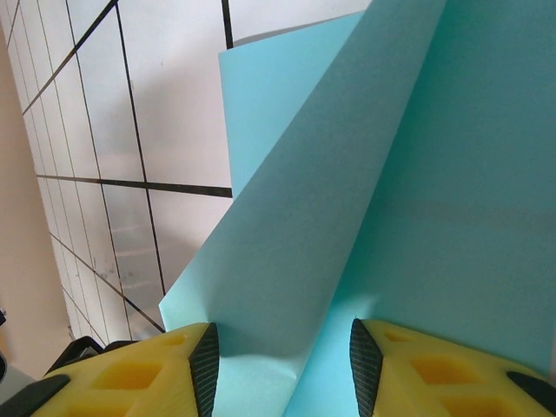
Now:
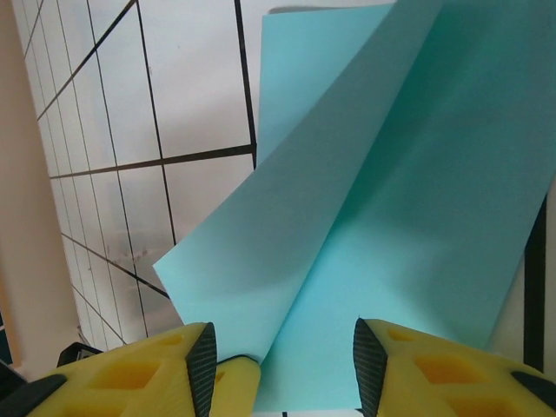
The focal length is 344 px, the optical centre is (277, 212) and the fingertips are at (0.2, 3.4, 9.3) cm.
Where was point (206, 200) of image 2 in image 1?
[191, 236]
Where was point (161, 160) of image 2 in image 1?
[145, 183]
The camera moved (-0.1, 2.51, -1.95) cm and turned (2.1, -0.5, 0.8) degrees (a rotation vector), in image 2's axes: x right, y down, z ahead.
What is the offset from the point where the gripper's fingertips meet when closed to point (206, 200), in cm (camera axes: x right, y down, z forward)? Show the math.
Same point in image 1: (191, 236)
Lens distortion: small
With the camera's turn undone = (191, 236) rotated by (-2.1, 0.5, -0.8) degrees = (194, 250)
Disparity in y = 250 - 200 = 50 px
Pixels from centre = 250 - 212 = 38 px
Depth = (focal length * move down - pixels from centre * move ahead) / disparity = (344 * 2.51 - 38 * (-1.95)) / 50 = (863.44 - (-74.1)) / 50 = 937.54 / 50 = 18.8 cm
Right of the camera = (x - centre x) * depth / focal length = (206 - 277) * 18.8 / 344 = -3.9 cm
Down from the camera = (y - centre y) * depth / focal length = (200 - 212) * 18.8 / 344 = -0.7 cm
Offset = (right, down, depth) - fingertips = (-3.9, -0.7, 18.8) - (0.2, 3.4, 9.3) = (-4.1, -4.1, 9.5) cm
Between the fingers? no
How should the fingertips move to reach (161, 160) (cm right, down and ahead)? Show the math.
Same point in image 1: (145, 183)
Lens distortion: small
With the camera's turn undone = (145, 183) rotated by (-2.1, 0.5, -0.8) degrees = (148, 198)
Disparity in y = 198 - 160 = 38 px
Pixels from centre = 198 - 212 = -14 px
Depth = (focal length * move down - pixels from centre * move ahead) / disparity = (344 * 2.51 - (-14) * (-1.95)) / 38 = (863.44 - 27.3) / 38 = 836.14 / 38 = 22.0 cm
Right of the camera = (x - centre x) * depth / focal length = (161 - 277) * 22.0 / 344 = -7.4 cm
Down from the camera = (y - centre y) * depth / focal length = (160 - 212) * 22.0 / 344 = -3.3 cm
Offset = (right, down, depth) - fingertips = (-7.4, -3.3, 22.0) - (0.2, 3.4, 9.3) = (-7.6, -6.7, 12.7) cm
Between the fingers? no
